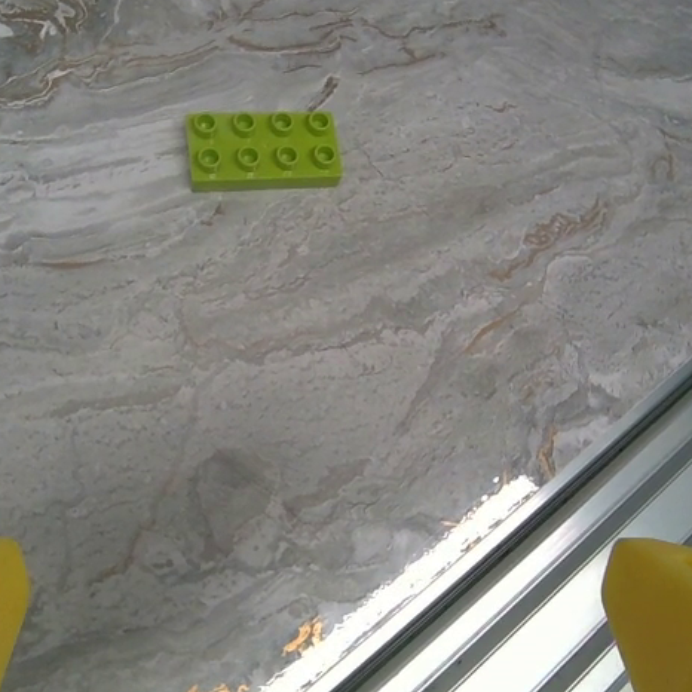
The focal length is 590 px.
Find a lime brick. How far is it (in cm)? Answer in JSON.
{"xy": [241, 150], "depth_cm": 23.7}
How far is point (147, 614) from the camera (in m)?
0.201
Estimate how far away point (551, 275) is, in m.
0.265
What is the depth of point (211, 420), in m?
0.221
